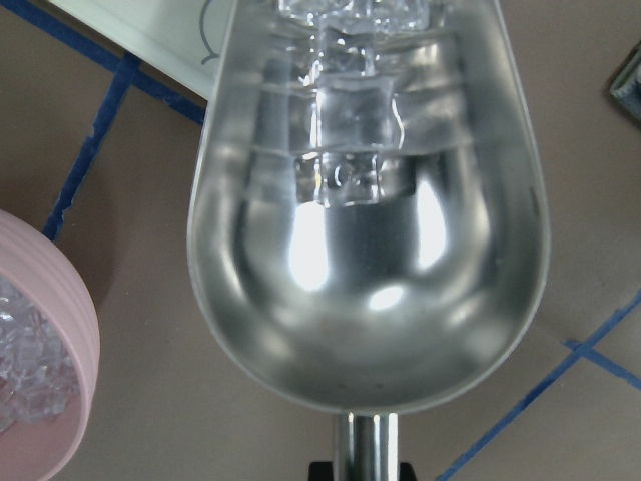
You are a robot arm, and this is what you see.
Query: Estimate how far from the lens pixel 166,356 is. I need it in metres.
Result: ~0.358 m.
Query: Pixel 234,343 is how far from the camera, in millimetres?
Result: ~138 mm.
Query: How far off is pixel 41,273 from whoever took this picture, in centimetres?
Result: ~23.6 cm.
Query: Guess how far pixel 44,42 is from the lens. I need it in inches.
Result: ~10.3 in.
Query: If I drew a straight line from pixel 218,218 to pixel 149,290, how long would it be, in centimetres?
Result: ~20.1 cm.
